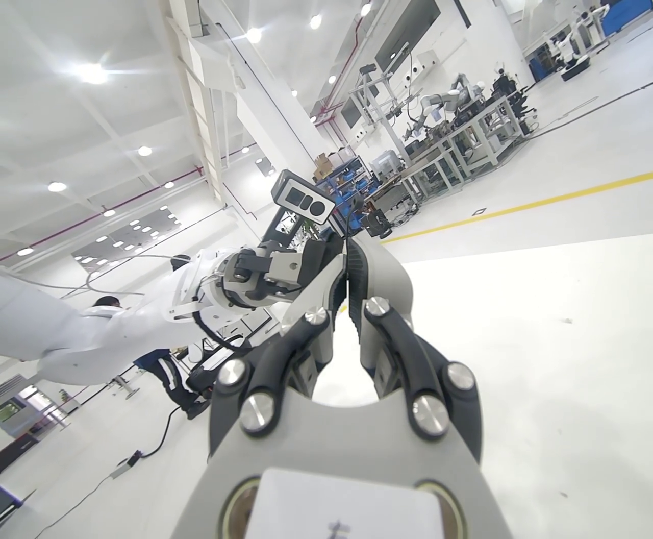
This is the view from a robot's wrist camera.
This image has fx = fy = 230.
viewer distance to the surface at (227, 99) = 476.7 centimetres
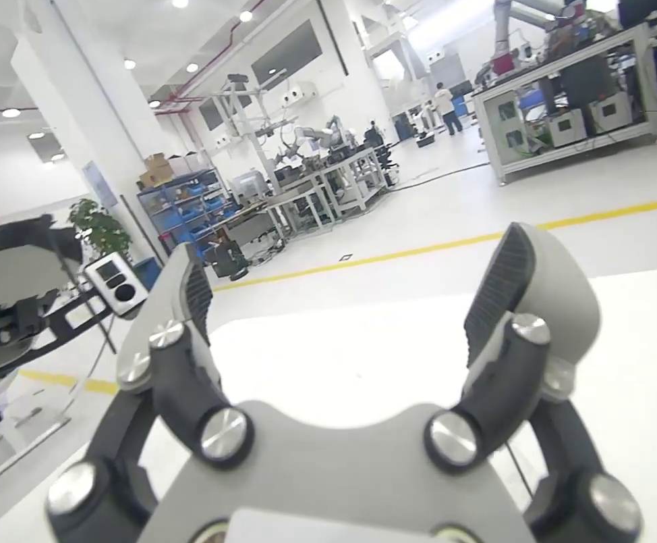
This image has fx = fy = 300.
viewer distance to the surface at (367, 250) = 283.3 centimetres
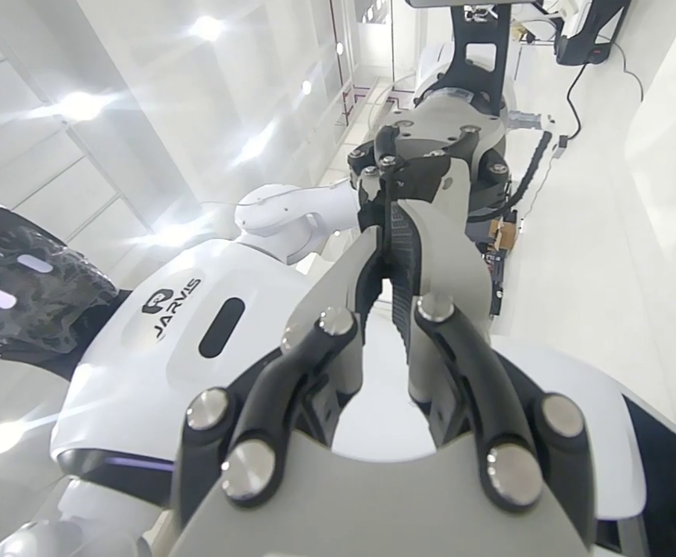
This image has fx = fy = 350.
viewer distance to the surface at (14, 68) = 320.6 centimetres
